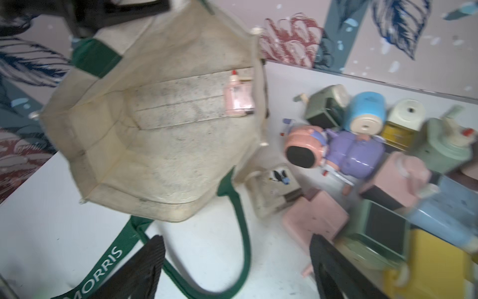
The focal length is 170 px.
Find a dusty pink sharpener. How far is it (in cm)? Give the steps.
Position in the image: (317, 216)
Edges: (294, 240), (334, 200)
Span in the image = √((334 − 294)² + (240 − 200)²) = 57 px
Real span ≈ 8.3 cm
Distance from the camera = focal length × real span / span in the image = 170 × 8.3 / 57 = 24.8 cm
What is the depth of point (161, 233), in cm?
30.7
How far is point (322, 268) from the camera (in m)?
0.083
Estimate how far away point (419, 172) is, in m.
0.247
